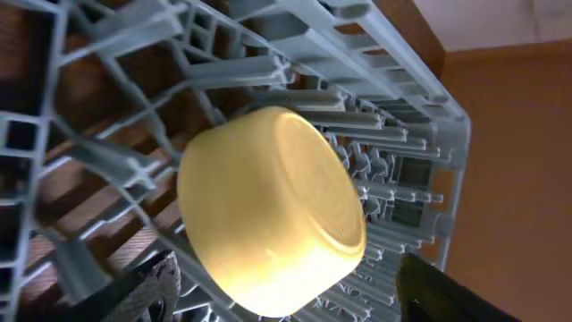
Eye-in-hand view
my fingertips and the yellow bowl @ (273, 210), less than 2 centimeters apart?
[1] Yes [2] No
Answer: [2] No
